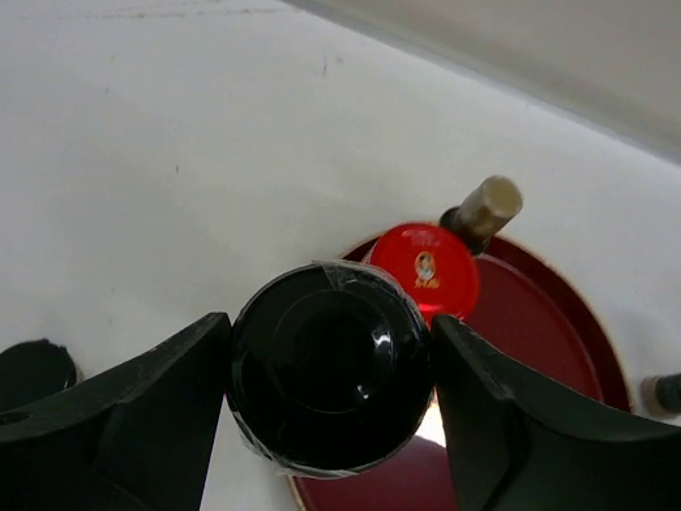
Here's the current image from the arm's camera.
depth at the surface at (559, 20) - 20.1 in
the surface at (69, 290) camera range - 14.4 in
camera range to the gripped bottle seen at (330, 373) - 4.9 in
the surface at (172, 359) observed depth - 4.2 in
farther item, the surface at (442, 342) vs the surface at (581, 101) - the surface at (581, 101)
